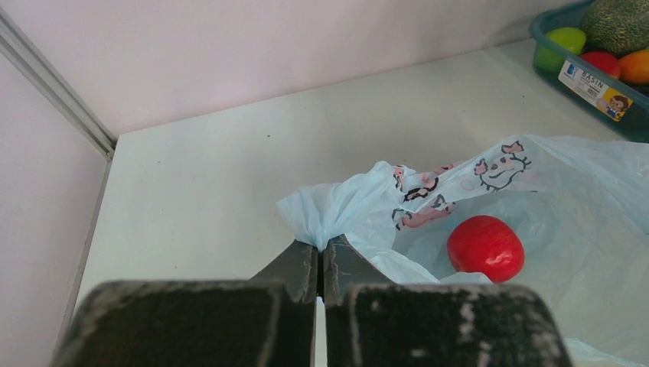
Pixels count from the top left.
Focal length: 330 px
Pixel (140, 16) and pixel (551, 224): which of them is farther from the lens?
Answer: pixel (140, 16)
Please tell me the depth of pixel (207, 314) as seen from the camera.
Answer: 1.3 in
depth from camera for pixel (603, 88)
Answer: 19.8 in
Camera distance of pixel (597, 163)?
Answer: 10.7 in
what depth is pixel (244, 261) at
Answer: 18.4 in
